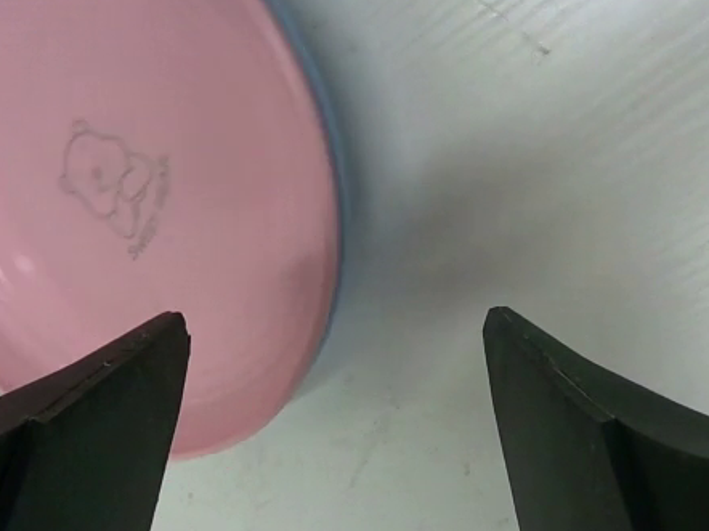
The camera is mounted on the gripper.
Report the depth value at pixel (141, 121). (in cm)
20.8 centimeters.
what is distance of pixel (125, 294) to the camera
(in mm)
241 millimeters.
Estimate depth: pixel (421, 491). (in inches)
9.3 inches.
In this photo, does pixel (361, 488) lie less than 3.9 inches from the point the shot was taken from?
No.
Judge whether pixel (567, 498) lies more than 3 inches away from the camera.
Yes.
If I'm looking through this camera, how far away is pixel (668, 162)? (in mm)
163 millimeters.
